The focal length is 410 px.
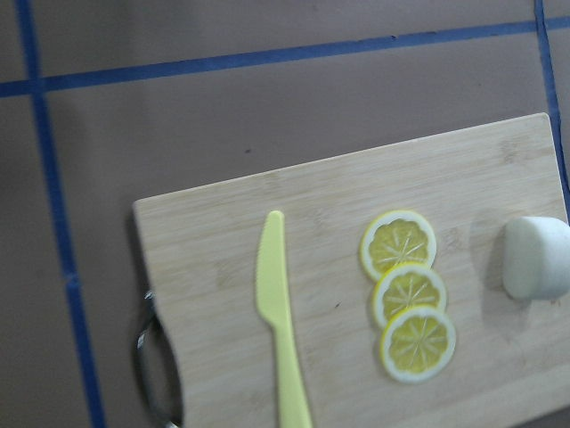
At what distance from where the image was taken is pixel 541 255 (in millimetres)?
304

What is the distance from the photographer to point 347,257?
0.309 meters

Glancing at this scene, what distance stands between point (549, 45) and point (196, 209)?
1.080 ft

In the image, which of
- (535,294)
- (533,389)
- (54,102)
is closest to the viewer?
(54,102)

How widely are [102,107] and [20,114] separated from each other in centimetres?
5.4

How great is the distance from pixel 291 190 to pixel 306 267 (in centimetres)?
5.8

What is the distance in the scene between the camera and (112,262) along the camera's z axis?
0.293 m

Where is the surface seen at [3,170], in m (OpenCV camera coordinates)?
(-0.192, -0.031, 0.280)

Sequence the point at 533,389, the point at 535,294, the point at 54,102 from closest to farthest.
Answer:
1. the point at 54,102
2. the point at 535,294
3. the point at 533,389

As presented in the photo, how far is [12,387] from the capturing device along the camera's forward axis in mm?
281

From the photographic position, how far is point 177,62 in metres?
0.301

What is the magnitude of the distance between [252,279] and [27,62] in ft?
0.708

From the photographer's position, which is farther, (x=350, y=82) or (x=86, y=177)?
(x=350, y=82)

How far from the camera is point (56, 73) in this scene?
0.940 feet

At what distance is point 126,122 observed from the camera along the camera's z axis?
11.60 inches

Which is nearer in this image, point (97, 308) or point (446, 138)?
point (97, 308)

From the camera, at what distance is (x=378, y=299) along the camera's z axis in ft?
1.017

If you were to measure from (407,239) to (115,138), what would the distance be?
226mm

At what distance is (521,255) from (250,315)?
0.694ft

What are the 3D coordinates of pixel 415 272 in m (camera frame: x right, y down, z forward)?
(0.098, 0.042, 0.314)

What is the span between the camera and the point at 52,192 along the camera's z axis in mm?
286

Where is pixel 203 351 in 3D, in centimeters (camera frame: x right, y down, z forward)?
(-5.8, 9.5, 29.1)
